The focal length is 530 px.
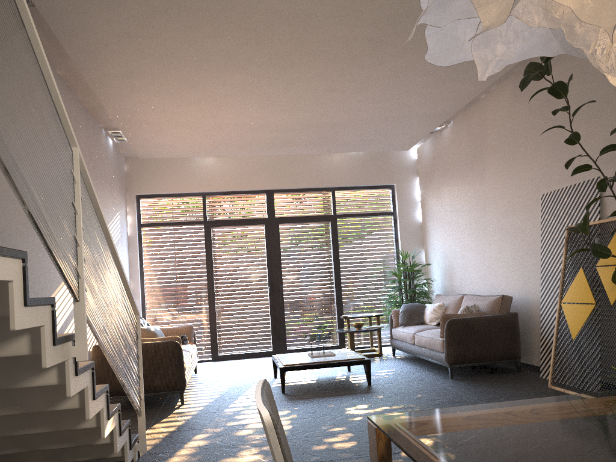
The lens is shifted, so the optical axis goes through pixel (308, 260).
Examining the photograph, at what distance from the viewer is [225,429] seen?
178 inches

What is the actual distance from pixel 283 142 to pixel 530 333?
4.48 meters

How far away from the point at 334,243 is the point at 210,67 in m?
4.68

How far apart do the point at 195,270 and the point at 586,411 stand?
803 centimetres

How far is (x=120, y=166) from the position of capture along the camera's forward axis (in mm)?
8594

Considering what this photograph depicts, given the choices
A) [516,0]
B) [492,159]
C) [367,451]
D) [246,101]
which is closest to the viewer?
[516,0]

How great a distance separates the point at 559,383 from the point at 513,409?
4260mm

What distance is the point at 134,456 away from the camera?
12.5 ft

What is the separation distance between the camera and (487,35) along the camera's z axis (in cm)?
127

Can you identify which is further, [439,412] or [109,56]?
[109,56]

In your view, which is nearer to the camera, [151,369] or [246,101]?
[151,369]

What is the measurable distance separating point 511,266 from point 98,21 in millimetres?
5277

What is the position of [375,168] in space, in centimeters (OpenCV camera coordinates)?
(122, -165, 959)

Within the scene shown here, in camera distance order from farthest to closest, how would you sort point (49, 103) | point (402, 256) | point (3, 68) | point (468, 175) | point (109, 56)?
point (402, 256) → point (468, 175) → point (109, 56) → point (49, 103) → point (3, 68)

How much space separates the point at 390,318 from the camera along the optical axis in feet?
27.2

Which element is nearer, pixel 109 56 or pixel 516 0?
pixel 516 0

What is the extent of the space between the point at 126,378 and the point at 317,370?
424 centimetres

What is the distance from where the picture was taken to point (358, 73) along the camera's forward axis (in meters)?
5.74

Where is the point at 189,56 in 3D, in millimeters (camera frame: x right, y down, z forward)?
(-1131, -1938, 5073)

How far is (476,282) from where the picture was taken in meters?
7.67

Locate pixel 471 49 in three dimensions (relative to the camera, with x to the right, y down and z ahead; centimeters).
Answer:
(39, -51, 129)

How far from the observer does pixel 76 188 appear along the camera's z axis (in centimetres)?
248

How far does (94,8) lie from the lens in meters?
4.12
